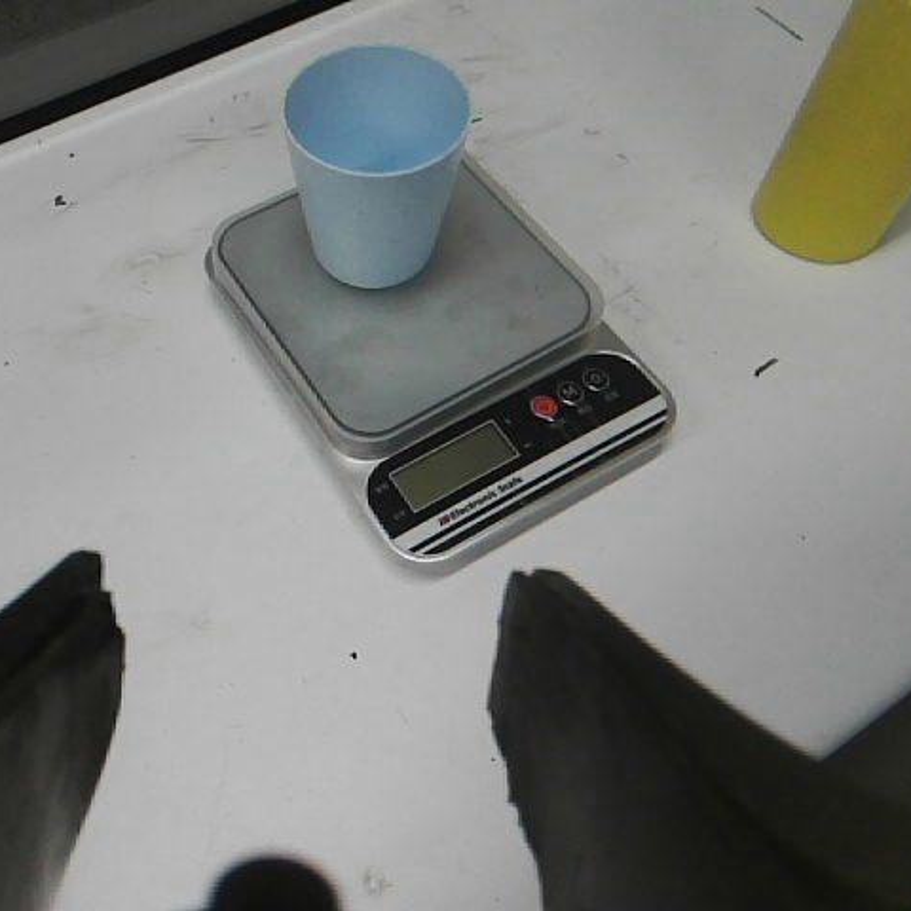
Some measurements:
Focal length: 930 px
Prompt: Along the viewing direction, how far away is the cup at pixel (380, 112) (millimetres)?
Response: 402 mm

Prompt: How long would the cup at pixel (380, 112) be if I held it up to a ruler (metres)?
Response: 0.100 m

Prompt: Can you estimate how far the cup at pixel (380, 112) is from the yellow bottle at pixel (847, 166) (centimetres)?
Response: 21.8 cm

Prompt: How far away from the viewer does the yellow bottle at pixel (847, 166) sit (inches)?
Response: 17.0 in

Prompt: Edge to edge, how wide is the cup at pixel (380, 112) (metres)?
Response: 0.063 m

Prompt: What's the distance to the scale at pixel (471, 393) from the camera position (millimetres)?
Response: 399 mm

